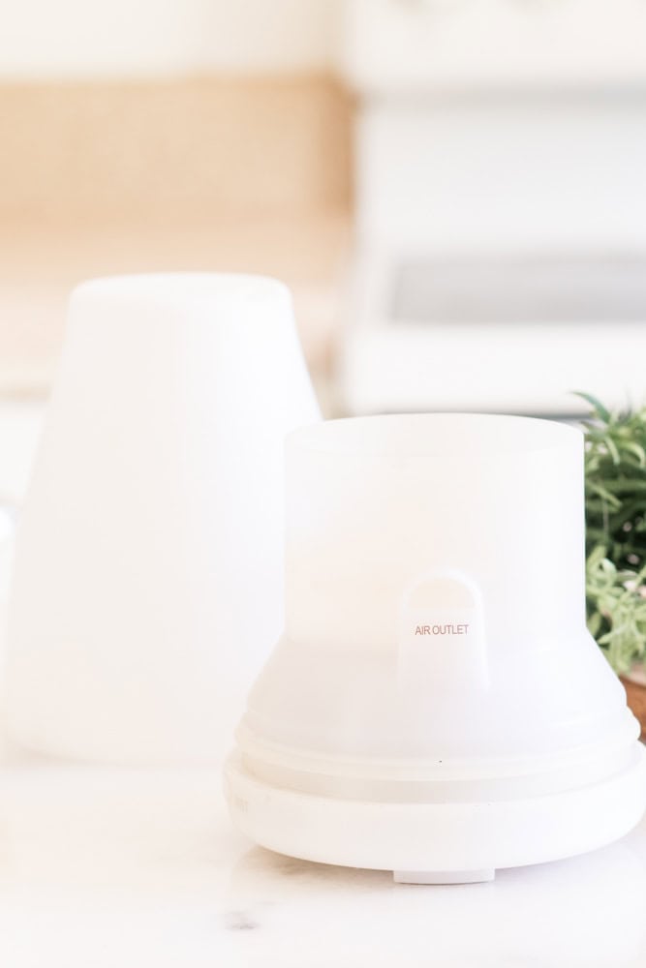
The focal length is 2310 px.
Between the diffuser foot near [444, 876] and the surface at [225, 340], which is nearer the lens?
1) the diffuser foot near [444, 876]
2) the surface at [225, 340]
-> 1
what is distance of the surface at [340, 717] to the camera
1) 51.9 cm
2) 34.3 cm
-> 1
What depth would a depth sensor at the camera report for the surface at [417, 478]?
1) 24.1 cm
2) 52.0 cm
3) 11.1 cm
4) 112.4 cm
-> 2
Tell me the distance from the viewpoint to the surface at [577, 763].
1) 52.4 cm
2) 112.0 cm
3) 512.5 cm
4) 239.6 cm
-> 1
